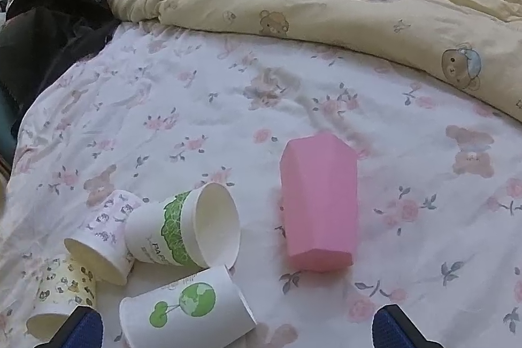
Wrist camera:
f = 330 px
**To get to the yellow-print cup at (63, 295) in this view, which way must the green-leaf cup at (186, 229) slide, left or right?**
left

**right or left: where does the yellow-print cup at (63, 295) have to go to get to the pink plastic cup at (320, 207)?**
right

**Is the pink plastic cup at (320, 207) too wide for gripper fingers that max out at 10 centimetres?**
No

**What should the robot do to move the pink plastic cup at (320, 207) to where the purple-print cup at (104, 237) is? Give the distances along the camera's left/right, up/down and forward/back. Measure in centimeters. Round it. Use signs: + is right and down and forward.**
(-17, 2, 4)

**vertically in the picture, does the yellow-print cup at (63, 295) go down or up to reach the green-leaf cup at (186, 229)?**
up

